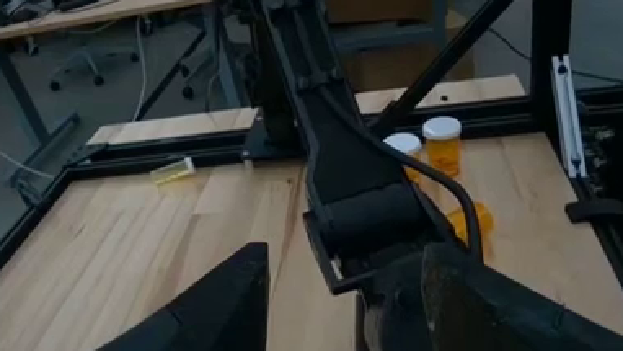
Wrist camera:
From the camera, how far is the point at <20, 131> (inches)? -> 125.2 in
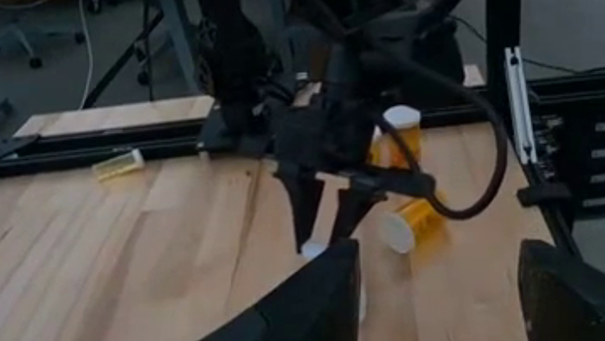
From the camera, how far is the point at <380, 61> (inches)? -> 17.1 in
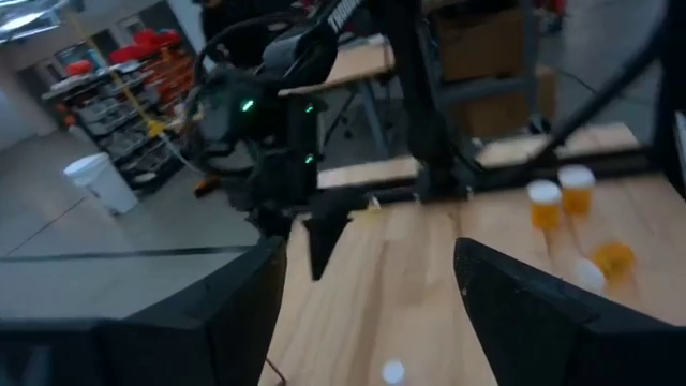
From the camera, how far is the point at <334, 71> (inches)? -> 89.3 in
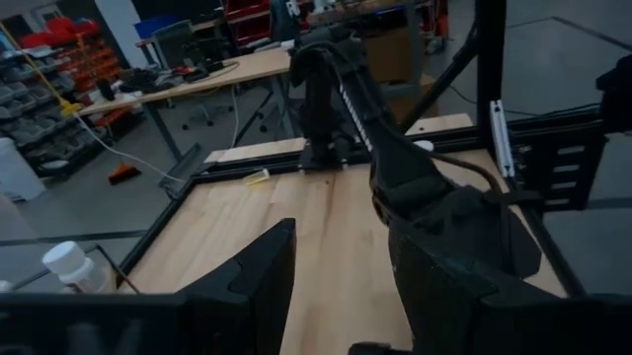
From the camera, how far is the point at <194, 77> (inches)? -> 93.7 in
